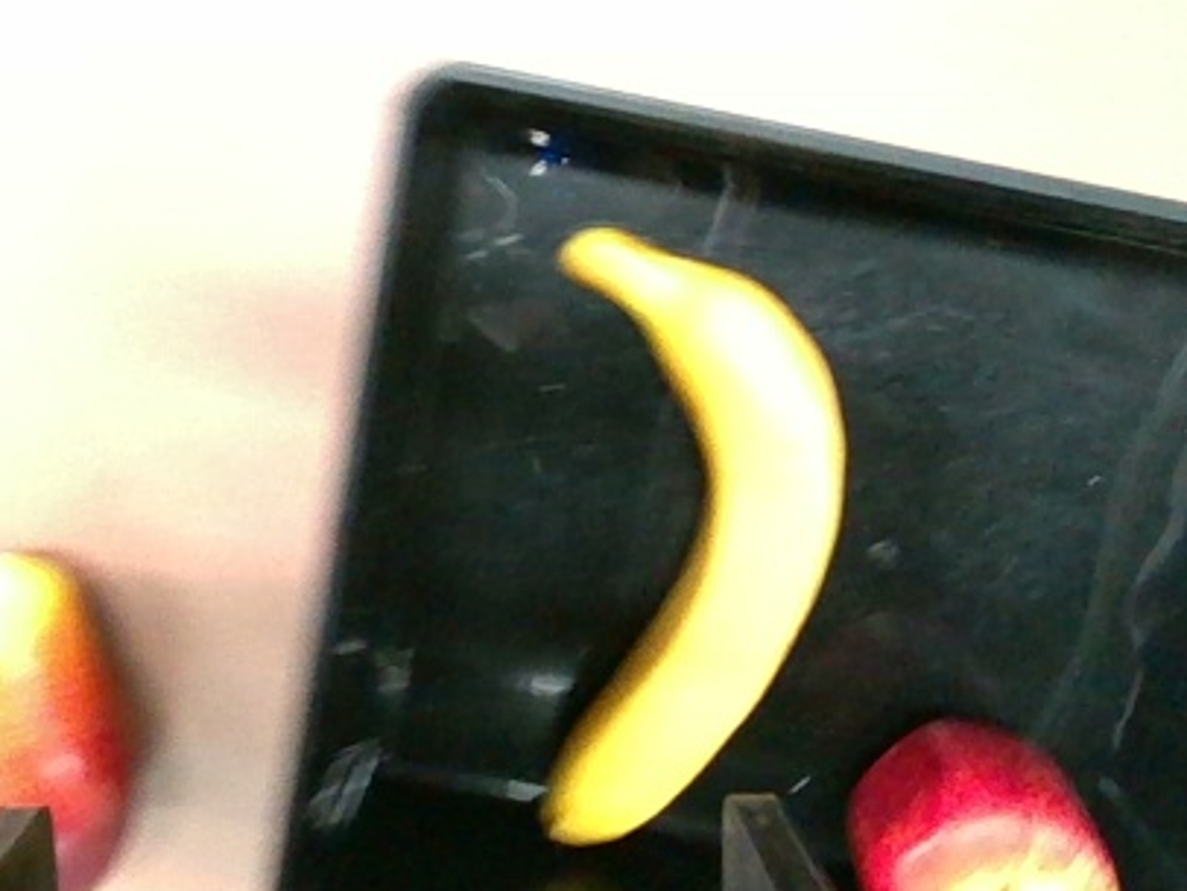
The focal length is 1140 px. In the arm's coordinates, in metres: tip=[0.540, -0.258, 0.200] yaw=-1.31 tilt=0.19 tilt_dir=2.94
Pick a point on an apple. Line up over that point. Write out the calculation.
Apple: at (986, 854)
Where the gripper would land: (490, 427)
Error right in the image ~ 0.150 m
Error up in the image ~ -0.118 m
Image right, in the arm's axes = (cos(yaw), sin(yaw)) = (cos(-1.31), sin(-1.31)) = (0.258, -0.966)
Image up, in the arm's axes = (-sin(yaw), cos(yaw)) = (0.966, 0.258)
Move = error right * image right + error up * image up = 0.150 * (0.258, -0.966) + (-0.118) * (0.966, 0.258) = (-0.075, -0.175) m
Goal = tip + move = (0.540, -0.258) + (-0.075, -0.175) = (0.465, -0.433) m
Distance to move = sqrt((-0.075)**2 + (-0.175)**2) = 0.190 m
Already lined up (within 0.02 m)? 0.190 >= 0.02, so no
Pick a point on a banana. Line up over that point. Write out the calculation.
Banana: at (726, 533)
Where the gripper would land: (490, 427)
Error right in the image ~ 0.071 m
Error up in the image ~ -0.022 m
Image right, in the arm's axes = (cos(yaw), sin(yaw)) = (cos(-1.31), sin(-1.31)) = (0.258, -0.966)
Image up, in the arm's axes = (-sin(yaw), cos(yaw)) = (0.966, 0.258)
Move = error right * image right + error up * image up = 0.071 * (0.258, -0.966) + (-0.022) * (0.966, 0.258) = (-0.003, -0.074) m
Goal = tip + move = (0.540, -0.258) + (-0.003, -0.074) = (0.537, -0.332) m
Distance to move = sqrt((-0.003)**2 + (-0.074)**2) = 0.074 m
Already lined up (within 0.02 m)? 0.074 >= 0.02, so no
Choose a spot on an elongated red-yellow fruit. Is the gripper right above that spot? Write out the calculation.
Elongated red-yellow fruit: at (16, 690)
Where the gripper would land: (490, 427)
Error right in the image ~ -0.149 m
Error up in the image ~ -0.076 m
Image right, in the arm's axes = (cos(yaw), sin(yaw)) = (cos(-1.31), sin(-1.31)) = (0.258, -0.966)
Image up, in the arm's axes = (-sin(yaw), cos(yaw)) = (0.966, 0.258)
Move = error right * image right + error up * image up = -0.149 * (0.258, -0.966) + (-0.076) * (0.966, 0.258) = (-0.112, 0.124) m
Goal = tip + move = (0.540, -0.258) + (-0.112, 0.124) = (0.428, -0.134) m
Distance to move = sqrt((-0.112)**2 + 0.124**2) = 0.167 m
Lined up (within 0.02 m)? 0.167 >= 0.02, so no
